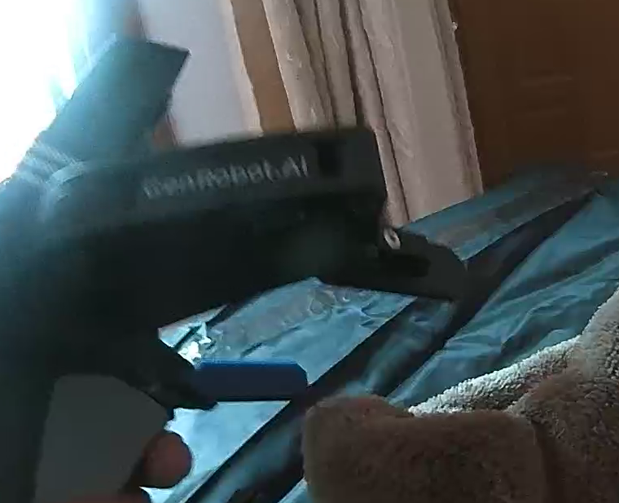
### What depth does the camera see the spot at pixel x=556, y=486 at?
7.8 centimetres.

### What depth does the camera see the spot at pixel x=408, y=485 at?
8.1 centimetres.

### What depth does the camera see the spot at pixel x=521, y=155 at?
143.4 centimetres.

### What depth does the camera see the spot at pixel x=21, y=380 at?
8.1 centimetres.

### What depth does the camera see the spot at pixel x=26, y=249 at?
8.3 centimetres.

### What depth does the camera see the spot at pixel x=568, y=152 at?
144.5 centimetres.

